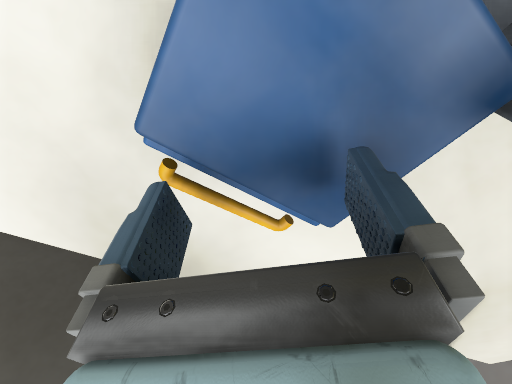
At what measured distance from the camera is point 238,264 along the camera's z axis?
331 millimetres

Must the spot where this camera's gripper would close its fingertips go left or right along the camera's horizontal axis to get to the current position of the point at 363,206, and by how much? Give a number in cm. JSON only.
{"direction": "right", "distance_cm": 4.5}

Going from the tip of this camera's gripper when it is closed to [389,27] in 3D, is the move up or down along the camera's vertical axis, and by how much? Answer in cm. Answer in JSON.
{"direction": "up", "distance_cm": 6.4}

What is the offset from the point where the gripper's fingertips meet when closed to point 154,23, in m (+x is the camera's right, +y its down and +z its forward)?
(-0.064, -0.103, 0.010)

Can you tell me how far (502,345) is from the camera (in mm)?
613

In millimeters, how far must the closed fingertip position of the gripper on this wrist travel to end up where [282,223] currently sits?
65

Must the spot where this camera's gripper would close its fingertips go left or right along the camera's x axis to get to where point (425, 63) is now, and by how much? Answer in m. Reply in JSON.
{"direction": "right", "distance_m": 0.071}

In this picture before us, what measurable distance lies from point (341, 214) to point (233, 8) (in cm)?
13.4

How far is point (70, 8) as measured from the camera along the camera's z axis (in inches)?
5.38

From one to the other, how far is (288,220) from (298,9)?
0.447ft

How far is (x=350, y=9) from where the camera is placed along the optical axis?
0.087 m

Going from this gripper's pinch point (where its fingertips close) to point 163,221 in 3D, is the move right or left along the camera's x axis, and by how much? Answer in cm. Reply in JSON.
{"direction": "left", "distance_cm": 4.8}

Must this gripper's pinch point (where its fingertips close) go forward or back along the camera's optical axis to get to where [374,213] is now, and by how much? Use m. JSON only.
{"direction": "back", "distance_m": 0.042}

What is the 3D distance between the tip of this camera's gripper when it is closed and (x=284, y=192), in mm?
25

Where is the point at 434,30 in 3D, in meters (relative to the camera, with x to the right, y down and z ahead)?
(0.071, -0.064, 0.092)

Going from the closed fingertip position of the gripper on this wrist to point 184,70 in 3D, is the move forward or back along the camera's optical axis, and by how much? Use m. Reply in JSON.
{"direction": "back", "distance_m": 0.031}

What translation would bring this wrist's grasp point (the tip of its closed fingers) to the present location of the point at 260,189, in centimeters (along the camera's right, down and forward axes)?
(0.1, -0.1, 1.6)

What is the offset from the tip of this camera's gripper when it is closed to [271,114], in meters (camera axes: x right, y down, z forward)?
(0.006, -0.038, -0.017)

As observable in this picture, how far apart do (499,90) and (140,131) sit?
0.174 meters

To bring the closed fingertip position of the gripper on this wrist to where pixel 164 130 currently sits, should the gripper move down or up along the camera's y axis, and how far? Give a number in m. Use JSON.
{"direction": "up", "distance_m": 0.032}
